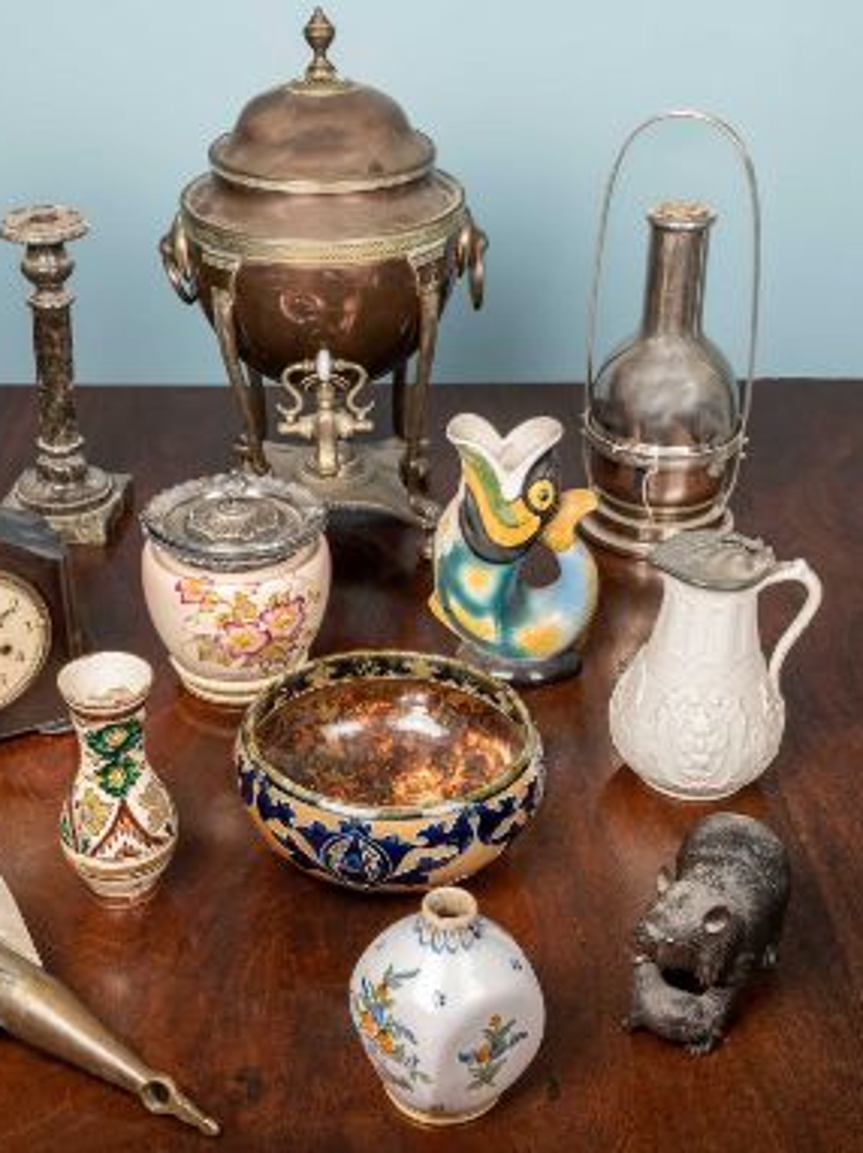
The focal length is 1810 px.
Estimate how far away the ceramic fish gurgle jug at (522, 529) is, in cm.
141.5
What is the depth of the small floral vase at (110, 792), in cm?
117.1
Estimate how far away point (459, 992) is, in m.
0.98
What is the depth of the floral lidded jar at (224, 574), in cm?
137.5
